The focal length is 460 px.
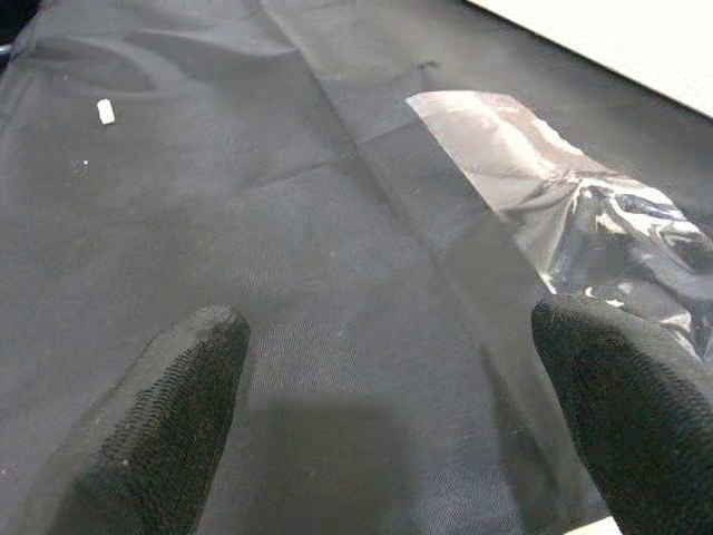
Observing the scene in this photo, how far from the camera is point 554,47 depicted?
0.28m

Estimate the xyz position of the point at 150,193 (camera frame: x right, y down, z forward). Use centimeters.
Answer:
(-8.8, -2.9, 19.0)

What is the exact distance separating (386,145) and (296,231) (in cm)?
6.7

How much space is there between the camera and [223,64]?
0.920 ft

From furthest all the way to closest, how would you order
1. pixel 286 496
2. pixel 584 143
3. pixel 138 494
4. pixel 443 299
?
1. pixel 584 143
2. pixel 443 299
3. pixel 286 496
4. pixel 138 494

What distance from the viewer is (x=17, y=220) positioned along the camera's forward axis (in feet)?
0.59

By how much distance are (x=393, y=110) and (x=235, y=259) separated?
12.0 centimetres

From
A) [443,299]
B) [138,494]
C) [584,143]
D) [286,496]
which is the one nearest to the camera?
[138,494]

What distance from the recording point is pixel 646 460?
66mm

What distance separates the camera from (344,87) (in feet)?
0.82

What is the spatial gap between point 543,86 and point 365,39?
121 mm

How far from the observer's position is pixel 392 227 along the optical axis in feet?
0.57

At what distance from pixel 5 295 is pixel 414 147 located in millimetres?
167

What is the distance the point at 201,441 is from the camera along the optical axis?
0.248ft

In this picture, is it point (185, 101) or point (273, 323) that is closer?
point (273, 323)

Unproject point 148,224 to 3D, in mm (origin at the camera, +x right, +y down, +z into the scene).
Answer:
(-82, -15, 175)

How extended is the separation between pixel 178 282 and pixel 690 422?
143 mm

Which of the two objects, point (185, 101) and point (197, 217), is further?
point (185, 101)

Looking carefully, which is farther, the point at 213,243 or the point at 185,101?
the point at 185,101

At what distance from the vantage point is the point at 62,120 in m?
0.24

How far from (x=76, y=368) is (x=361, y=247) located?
0.318 ft

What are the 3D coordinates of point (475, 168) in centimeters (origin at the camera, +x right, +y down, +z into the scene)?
(4.8, -4.0, 19.2)

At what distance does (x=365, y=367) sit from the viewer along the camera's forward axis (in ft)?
0.43
